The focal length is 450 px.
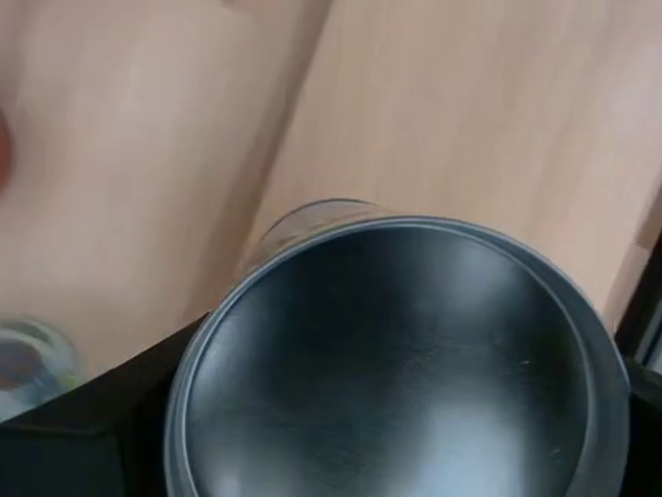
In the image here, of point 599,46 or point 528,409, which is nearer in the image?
point 528,409

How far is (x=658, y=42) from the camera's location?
226 millimetres

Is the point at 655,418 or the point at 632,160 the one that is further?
the point at 632,160

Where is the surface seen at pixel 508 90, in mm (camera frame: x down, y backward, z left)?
(-75, -212, -84)

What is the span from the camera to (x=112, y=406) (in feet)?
0.20

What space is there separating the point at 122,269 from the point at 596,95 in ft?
0.83

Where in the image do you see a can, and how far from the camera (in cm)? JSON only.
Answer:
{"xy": [393, 362], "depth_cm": 7.2}

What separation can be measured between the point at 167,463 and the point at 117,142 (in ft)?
0.62

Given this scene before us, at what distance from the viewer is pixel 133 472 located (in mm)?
62

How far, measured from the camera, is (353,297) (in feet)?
0.23

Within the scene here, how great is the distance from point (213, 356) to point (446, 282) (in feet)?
0.13

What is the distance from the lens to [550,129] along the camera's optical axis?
0.720 feet

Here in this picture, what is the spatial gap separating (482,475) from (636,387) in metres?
0.03

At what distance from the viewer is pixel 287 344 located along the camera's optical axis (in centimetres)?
7.1

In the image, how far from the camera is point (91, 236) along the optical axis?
0.22m

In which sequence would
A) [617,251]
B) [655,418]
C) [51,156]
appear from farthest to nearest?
[617,251] > [51,156] > [655,418]

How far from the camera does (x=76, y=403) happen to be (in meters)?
0.06

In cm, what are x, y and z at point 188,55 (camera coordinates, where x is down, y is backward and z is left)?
(-9.6, -22.1, 7.1)
